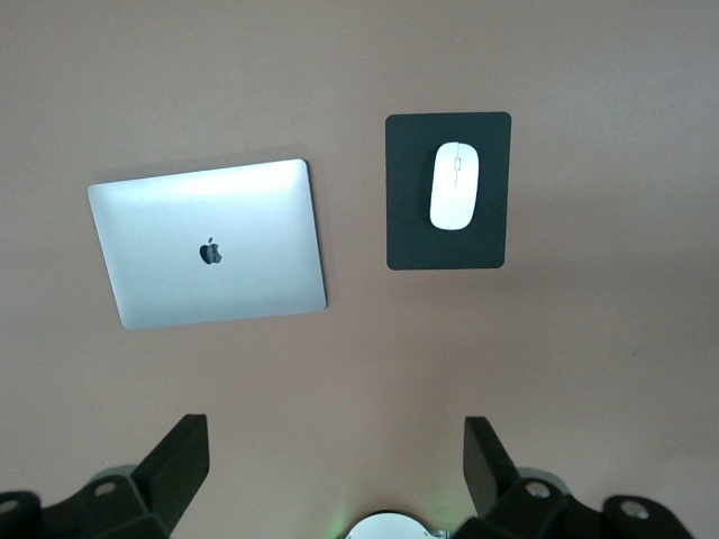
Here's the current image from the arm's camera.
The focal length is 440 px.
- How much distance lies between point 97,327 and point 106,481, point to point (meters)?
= 0.638
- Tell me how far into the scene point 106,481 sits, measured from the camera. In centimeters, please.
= 10.6
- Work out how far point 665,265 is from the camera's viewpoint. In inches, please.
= 24.0
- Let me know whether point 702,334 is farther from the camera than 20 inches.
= Yes.
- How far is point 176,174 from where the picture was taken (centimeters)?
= 58.8
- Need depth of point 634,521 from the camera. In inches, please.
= 3.6
